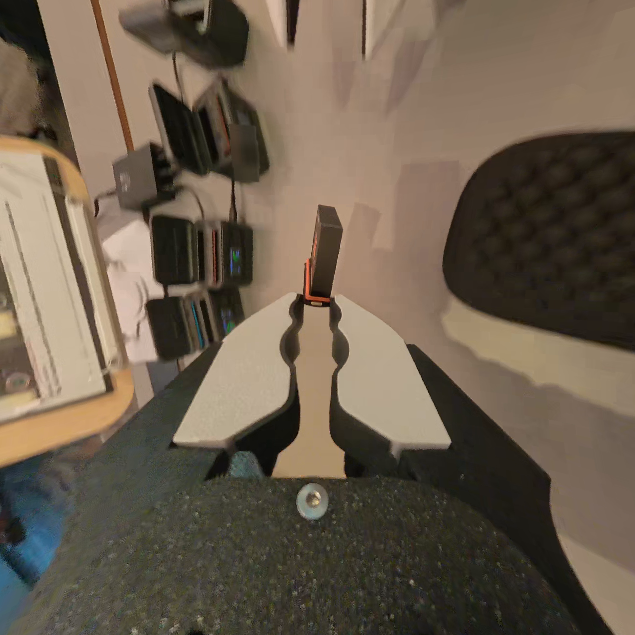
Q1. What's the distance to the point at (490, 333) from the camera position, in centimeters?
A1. 22.0 centimetres

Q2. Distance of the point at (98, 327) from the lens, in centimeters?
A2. 31.5 centimetres

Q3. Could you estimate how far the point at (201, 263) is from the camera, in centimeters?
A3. 30.9 centimetres

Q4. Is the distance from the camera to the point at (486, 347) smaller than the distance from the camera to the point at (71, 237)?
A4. yes

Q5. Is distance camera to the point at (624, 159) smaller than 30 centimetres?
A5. yes

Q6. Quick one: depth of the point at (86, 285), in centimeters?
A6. 31.8 centimetres

